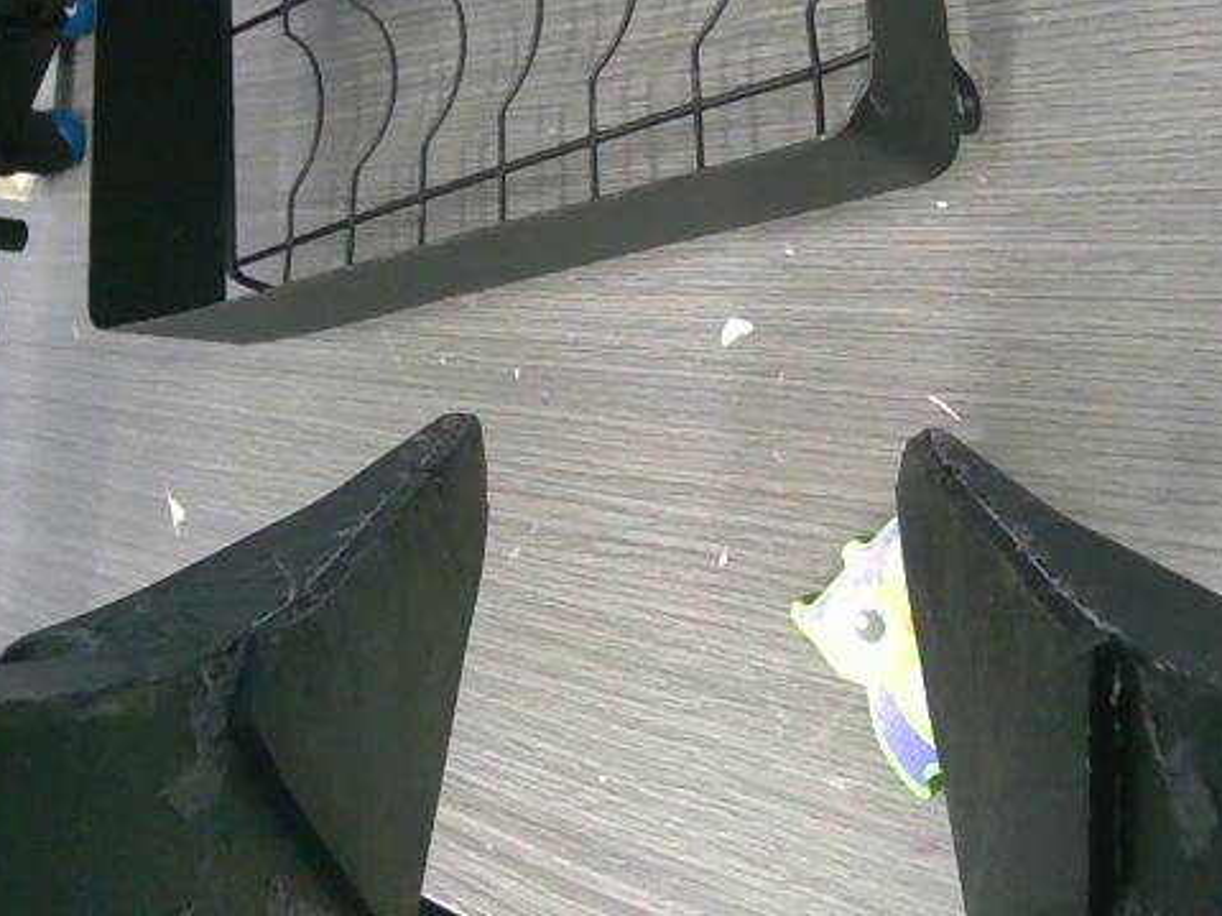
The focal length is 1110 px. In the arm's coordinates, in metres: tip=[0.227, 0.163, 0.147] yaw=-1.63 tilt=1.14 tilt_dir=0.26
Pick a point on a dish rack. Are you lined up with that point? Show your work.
Dish rack: at (496, 47)
Where the gripper would land if lowered straight down: (1025, 470)
Offset right in the picture ≈ -0.170 m
Offset up in the picture ≈ 0.144 m
Picture right, in the arm's axes = (cos(yaw), sin(yaw)) = (cos(-1.63), sin(-1.63)) = (-0.059, -0.998)
Picture up, in the arm's axes = (-sin(yaw), cos(yaw)) = (0.998, -0.059)
Move = offset right × picture right + offset up × picture up = -0.170 × (-0.059, -0.998) + 0.144 × (0.998, -0.059) = (0.154, 0.161) m
Goal = tip + move = (0.227, 0.163) + (0.154, 0.161) = (0.381, 0.324) m
Distance to move = √(0.154² + 0.161²) = 0.223 m
Lined up (within 0.02 m)? 0.223 ≥ 0.02, so no
